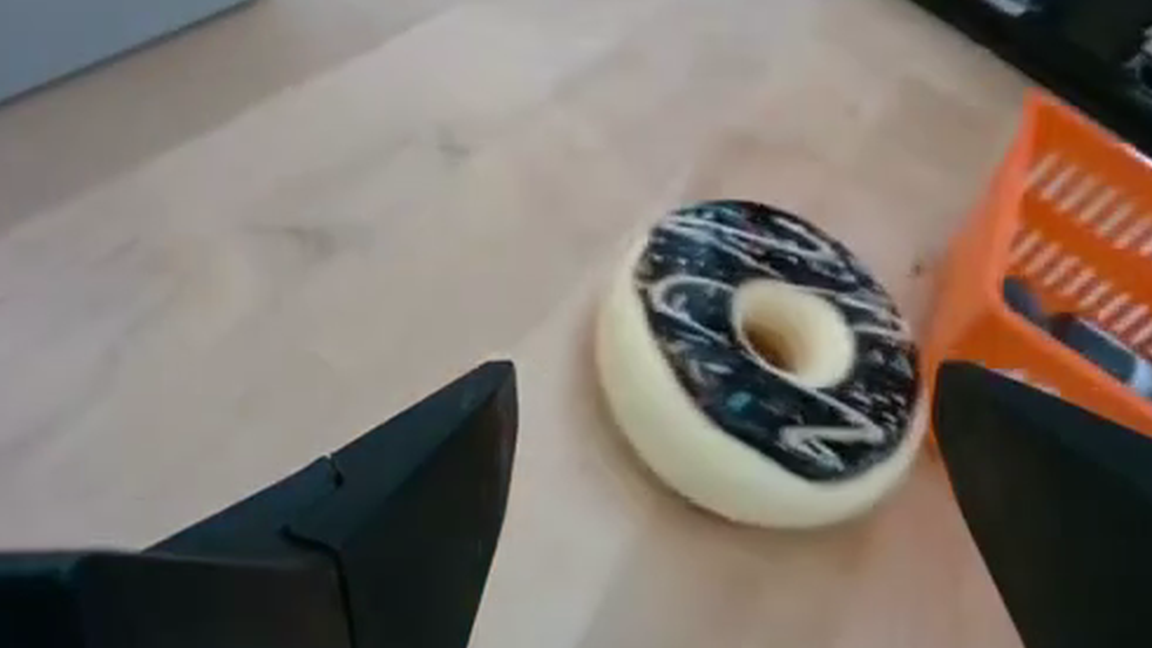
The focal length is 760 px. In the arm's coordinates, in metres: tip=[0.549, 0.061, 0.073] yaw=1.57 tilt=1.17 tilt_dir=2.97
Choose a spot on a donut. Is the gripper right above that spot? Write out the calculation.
Donut: at (754, 343)
Where the gripper would land: (584, 561)
Offset right in the picture ≈ 0.029 m
Offset up in the picture ≈ 0.045 m
Picture right, in the arm's axes = (cos(yaw), sin(yaw)) = (cos(1.57), sin(1.57)) = (0.001, 1.000)
Picture up, in the arm's axes = (-sin(yaw), cos(yaw)) = (-1.000, 0.001)
Move = offset right × picture right + offset up × picture up = 0.029 × (0.001, 1.000) + 0.045 × (-1.000, 0.001) = (-0.045, 0.029) m
Goal = tip + move = (0.549, 0.061) + (-0.045, 0.029) = (0.504, 0.090) m
Distance to move = √((-0.045)² + 0.029²) = 0.054 m
Lined up (within 0.02 m)? 0.054 ≥ 0.02, so no
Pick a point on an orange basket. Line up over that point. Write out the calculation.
Orange basket: at (1134, 257)
Where the gripper would land: (584, 561)
Offset right in the picture ≈ 0.163 m
Offset up in the picture ≈ 0.106 m
Picture right, in the arm's axes = (cos(yaw), sin(yaw)) = (cos(1.57), sin(1.57)) = (0.001, 1.000)
Picture up, in the arm's axes = (-sin(yaw), cos(yaw)) = (-1.000, 0.001)
Move = offset right × picture right + offset up × picture up = 0.163 × (0.001, 1.000) + 0.106 × (-1.000, 0.001) = (-0.106, 0.163) m
Goal = tip + move = (0.549, 0.061) + (-0.106, 0.163) = (0.443, 0.224) m
Distance to move = √((-0.106)² + 0.163²) = 0.194 m
Lined up before the move (within 0.02 m)? 0.194 ≥ 0.02, so no
